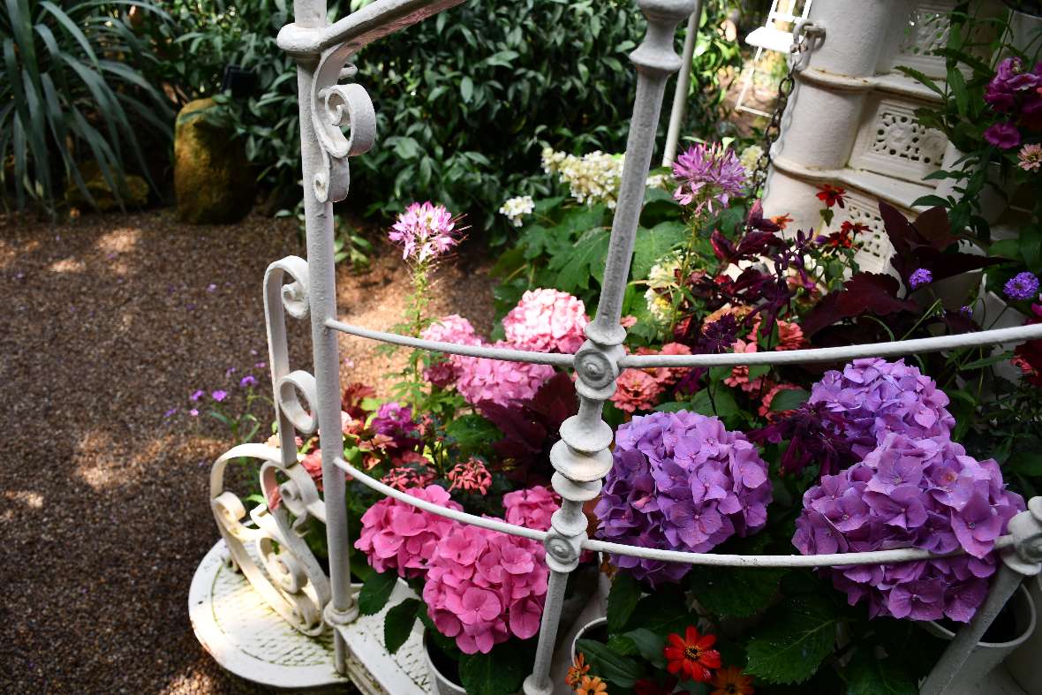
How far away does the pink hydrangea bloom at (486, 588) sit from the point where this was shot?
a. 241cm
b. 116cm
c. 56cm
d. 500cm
b.
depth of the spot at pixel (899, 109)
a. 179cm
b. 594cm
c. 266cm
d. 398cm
a.
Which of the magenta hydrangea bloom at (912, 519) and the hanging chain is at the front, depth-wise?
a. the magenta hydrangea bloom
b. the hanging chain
a.
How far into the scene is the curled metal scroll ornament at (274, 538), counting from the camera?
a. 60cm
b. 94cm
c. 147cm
c.
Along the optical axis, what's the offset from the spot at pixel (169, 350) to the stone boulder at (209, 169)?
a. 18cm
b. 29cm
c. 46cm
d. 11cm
c.
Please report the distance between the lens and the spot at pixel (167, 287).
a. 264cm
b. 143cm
a.
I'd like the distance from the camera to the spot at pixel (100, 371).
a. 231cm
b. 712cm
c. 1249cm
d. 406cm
a.
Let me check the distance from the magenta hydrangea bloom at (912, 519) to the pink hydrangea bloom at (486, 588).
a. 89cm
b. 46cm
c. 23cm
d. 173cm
b.
